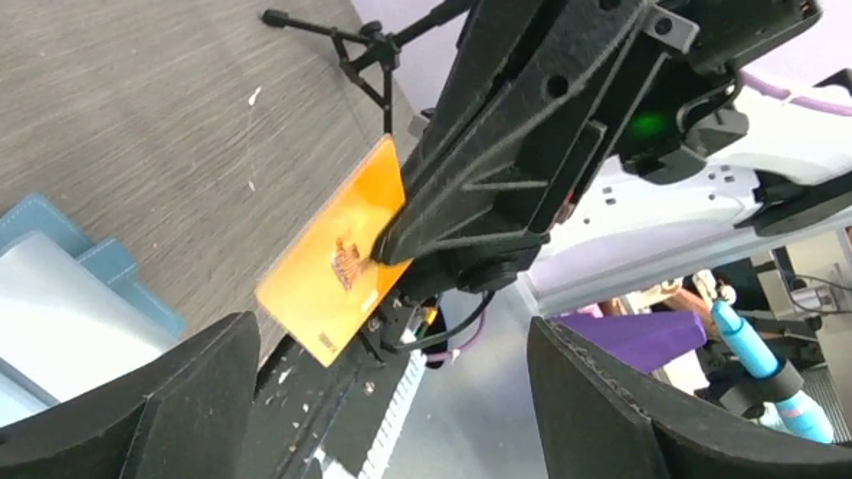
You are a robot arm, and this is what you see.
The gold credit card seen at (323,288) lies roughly 4.1 cm from the fingertips.
